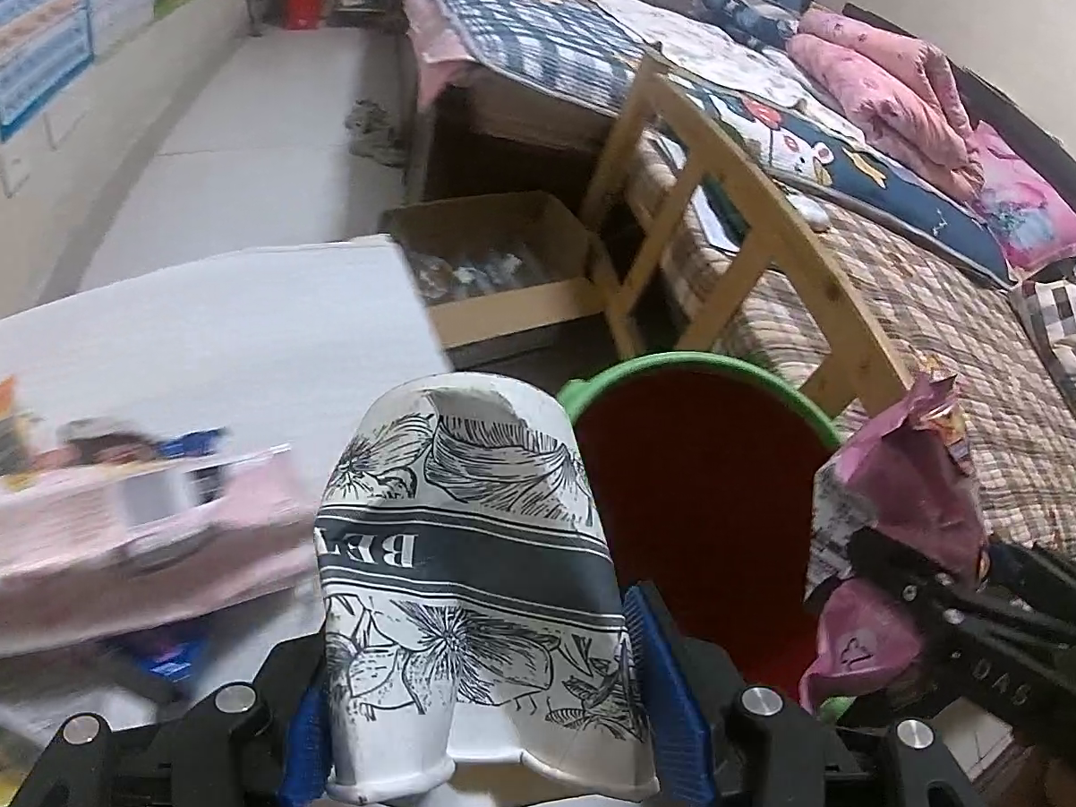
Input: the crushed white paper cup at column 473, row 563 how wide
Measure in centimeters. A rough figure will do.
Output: 5
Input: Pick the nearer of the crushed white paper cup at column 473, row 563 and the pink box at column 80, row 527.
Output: crushed white paper cup
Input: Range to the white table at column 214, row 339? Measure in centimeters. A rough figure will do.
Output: 30
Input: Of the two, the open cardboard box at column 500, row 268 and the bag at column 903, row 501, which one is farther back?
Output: open cardboard box
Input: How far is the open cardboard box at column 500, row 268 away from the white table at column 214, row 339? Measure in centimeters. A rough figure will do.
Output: 64
